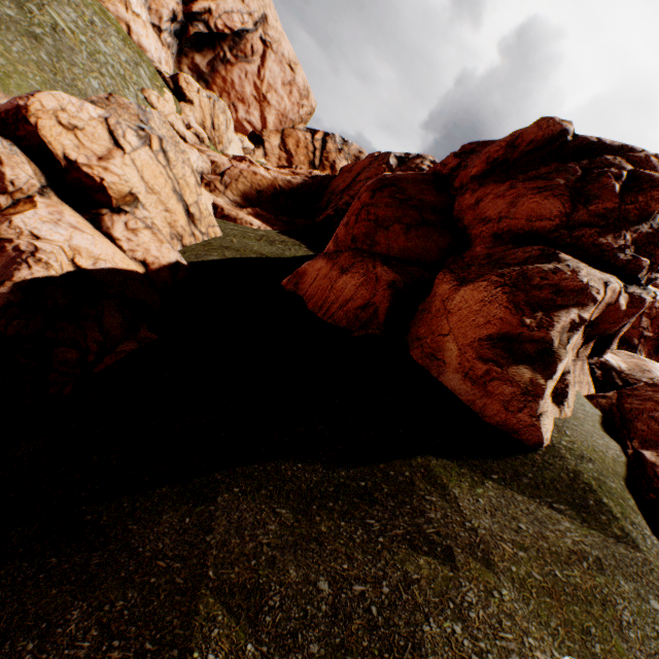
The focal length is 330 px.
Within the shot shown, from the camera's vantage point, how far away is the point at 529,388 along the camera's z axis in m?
5.38

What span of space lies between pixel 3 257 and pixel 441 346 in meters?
13.9

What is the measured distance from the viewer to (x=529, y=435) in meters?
5.12

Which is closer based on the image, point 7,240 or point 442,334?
point 442,334

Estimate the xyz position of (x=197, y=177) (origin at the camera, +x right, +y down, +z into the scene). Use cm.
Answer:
(-893, -1025, 2223)

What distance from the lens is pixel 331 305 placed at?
1187 cm

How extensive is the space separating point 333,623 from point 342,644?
157 mm

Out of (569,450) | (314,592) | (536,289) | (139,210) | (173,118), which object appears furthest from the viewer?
(173,118)

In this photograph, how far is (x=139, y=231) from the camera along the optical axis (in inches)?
634

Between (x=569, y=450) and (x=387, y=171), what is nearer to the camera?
(x=569, y=450)

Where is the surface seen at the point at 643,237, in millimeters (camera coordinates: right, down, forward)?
(7297, -2145, 7668)

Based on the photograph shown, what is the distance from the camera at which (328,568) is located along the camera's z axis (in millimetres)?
3266

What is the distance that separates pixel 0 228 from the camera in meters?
11.4

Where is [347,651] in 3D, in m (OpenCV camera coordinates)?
(0.15, 2.60, 2.66)

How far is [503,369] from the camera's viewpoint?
5.85m

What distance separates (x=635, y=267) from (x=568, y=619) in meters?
7.64

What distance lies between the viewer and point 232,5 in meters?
43.8

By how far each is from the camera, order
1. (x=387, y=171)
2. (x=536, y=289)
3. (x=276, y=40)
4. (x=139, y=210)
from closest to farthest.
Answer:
(x=536, y=289) → (x=139, y=210) → (x=387, y=171) → (x=276, y=40)

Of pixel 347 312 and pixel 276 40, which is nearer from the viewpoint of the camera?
pixel 347 312

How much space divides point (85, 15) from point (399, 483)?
4444cm

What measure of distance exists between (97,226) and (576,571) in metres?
19.6

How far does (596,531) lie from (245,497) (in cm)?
437

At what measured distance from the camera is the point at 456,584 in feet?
10.1
